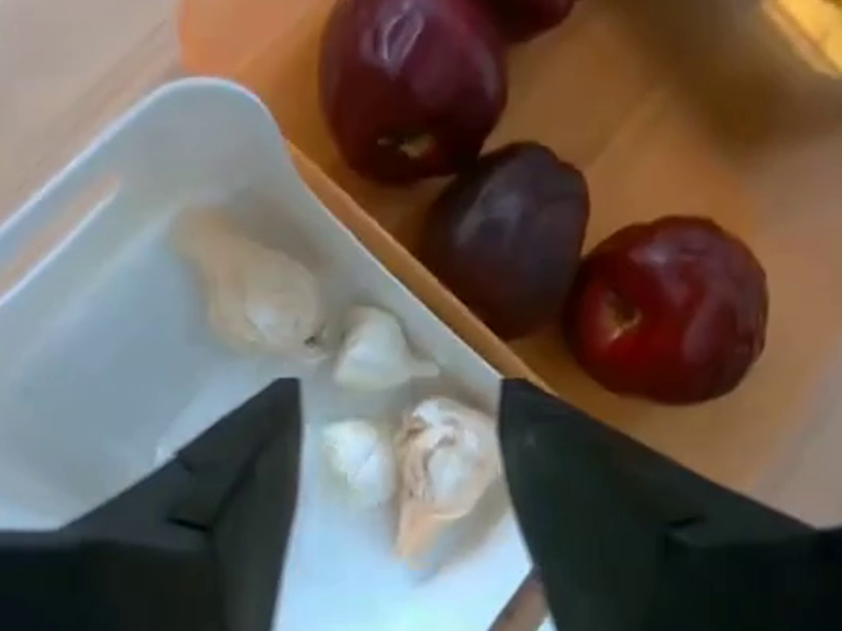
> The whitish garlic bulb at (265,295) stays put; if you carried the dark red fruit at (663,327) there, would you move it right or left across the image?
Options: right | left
left
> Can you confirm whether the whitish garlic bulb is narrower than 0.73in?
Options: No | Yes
No
